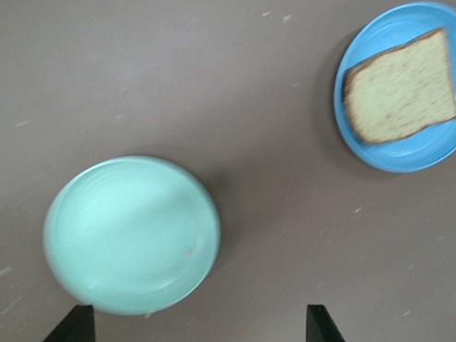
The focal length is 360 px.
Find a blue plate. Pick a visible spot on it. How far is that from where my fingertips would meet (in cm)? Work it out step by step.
Where the fingertips would meet: at (201, 312), depth ≈ 16.4 cm
Blue plate: at (405, 21), depth ≈ 42.3 cm
Ahead = object depth - fingertip depth = 42.3 - 16.4 = 25.9 cm
Right of the fingertips ≈ 22.5 cm
Down from the fingertips ≈ -24.6 cm
Total distance = sqrt(ahead^2 + right^2 + down^2) = sqrt(25.9^2 + 22.5^2 + (-24.6)^2) = 42.2 cm
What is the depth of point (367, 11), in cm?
42.4
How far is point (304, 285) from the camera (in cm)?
49.9
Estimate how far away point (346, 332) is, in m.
0.53
